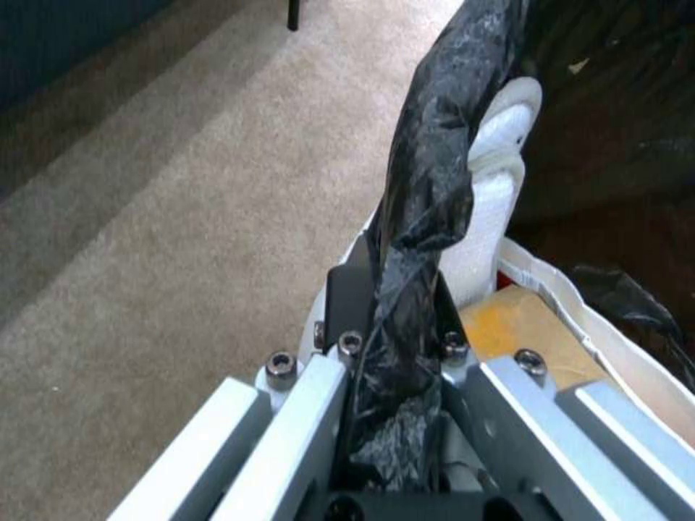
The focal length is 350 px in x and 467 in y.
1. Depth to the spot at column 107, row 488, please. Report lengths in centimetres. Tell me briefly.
I'd say 35.8 cm.
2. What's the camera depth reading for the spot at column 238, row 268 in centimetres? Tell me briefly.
Estimated at 50.0 cm.
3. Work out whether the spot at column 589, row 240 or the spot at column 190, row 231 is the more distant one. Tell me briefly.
That would be the spot at column 190, row 231.
